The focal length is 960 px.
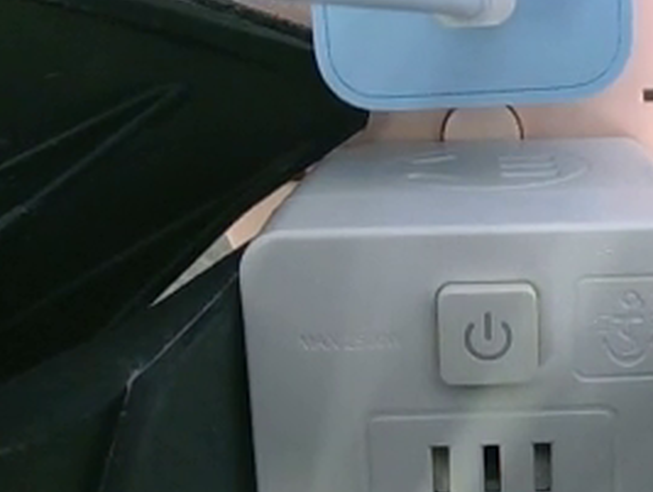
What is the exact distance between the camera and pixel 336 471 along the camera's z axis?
11.9cm

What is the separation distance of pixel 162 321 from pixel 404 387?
2.9 centimetres

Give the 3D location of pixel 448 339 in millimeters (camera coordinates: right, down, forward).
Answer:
(14, 11, 112)

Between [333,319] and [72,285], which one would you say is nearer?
[333,319]

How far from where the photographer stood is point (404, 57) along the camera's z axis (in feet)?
0.412

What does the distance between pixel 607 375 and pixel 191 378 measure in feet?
0.154

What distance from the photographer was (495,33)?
0.123m

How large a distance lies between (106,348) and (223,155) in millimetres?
48

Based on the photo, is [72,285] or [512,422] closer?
[512,422]

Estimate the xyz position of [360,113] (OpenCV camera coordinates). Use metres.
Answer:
(0.006, -0.022, 0.161)

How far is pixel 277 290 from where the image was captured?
11.6cm

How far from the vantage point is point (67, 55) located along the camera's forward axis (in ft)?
0.409

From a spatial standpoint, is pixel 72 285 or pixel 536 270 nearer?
pixel 536 270

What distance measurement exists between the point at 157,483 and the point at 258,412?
0.91 inches

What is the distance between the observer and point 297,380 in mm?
118

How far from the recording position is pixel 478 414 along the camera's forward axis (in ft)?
0.376

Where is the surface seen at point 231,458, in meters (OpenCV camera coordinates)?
(-0.011, 0.025, 0.121)

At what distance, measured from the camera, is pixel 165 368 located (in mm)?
100

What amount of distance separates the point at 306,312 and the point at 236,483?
23mm

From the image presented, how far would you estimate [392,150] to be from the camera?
0.156 metres

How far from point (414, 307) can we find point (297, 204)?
0.022 metres
